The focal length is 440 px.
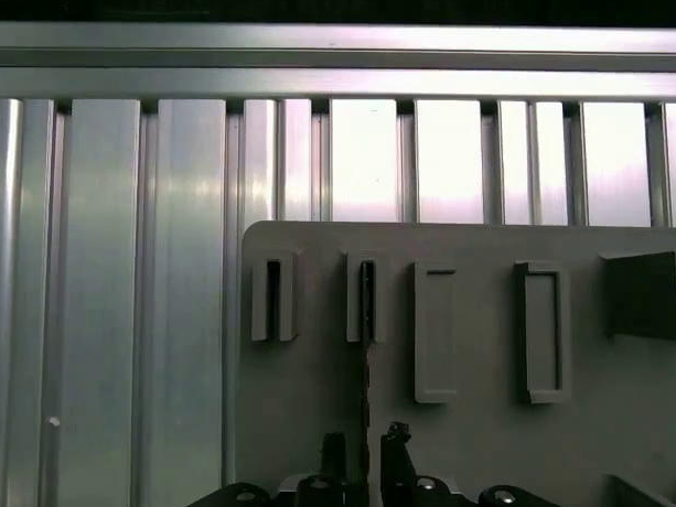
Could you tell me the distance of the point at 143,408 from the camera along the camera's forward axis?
0.188 m

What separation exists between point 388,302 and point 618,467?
123 millimetres

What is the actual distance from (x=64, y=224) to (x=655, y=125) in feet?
0.920

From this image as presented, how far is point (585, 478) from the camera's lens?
0.187 metres

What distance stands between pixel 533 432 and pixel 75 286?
0.211 metres

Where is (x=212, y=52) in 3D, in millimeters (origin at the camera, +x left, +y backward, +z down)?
(58, -202, -93)

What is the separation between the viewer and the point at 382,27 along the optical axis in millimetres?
205

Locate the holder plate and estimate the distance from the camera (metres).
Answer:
[312, 434], 0.184 metres

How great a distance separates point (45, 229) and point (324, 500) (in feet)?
0.563

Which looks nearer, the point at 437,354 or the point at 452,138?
the point at 437,354

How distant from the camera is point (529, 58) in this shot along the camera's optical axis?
0.208 m

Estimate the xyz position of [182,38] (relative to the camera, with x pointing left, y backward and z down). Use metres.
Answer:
(0.072, -0.201, -0.099)

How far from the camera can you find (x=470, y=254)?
193mm

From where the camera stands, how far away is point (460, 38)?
0.677 feet

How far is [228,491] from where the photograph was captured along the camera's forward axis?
10.9cm

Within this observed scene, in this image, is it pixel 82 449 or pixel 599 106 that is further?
pixel 599 106

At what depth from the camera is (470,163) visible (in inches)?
7.99
